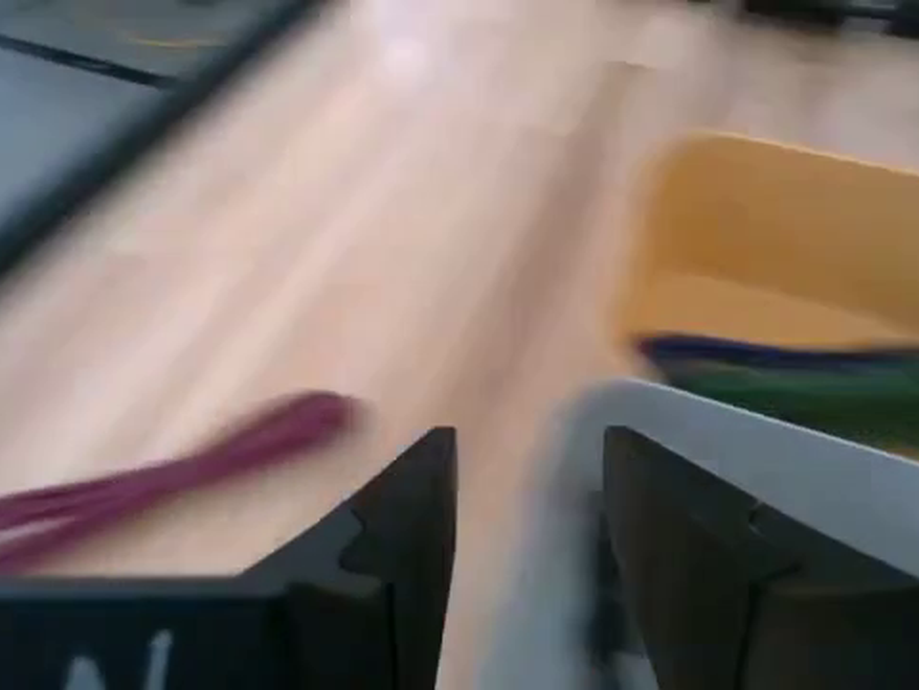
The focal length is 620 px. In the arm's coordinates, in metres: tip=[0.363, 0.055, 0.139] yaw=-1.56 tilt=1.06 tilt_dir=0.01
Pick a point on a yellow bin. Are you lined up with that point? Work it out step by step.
Yellow bin: at (806, 248)
Going straight down, the gripper lands at: (504, 671)
Error right in the picture ≈ 0.147 m
Error up in the picture ≈ 0.173 m
Picture right, in the arm's axes = (cos(yaw), sin(yaw)) = (cos(-1.56), sin(-1.56)) = (0.011, -1.000)
Picture up, in the arm's axes = (-sin(yaw), cos(yaw)) = (1.000, 0.011)
Move = error right · picture right + error up · picture up = 0.147 · (0.011, -1.000) + 0.173 · (1.000, 0.011) = (0.175, -0.145) m
Goal = tip + move = (0.363, 0.055) + (0.175, -0.145) = (0.538, -0.090) m
Distance to move = √(0.175² + (-0.145)²) = 0.227 m
Lined up (within 0.02 m)? 0.227 ≥ 0.02, so no
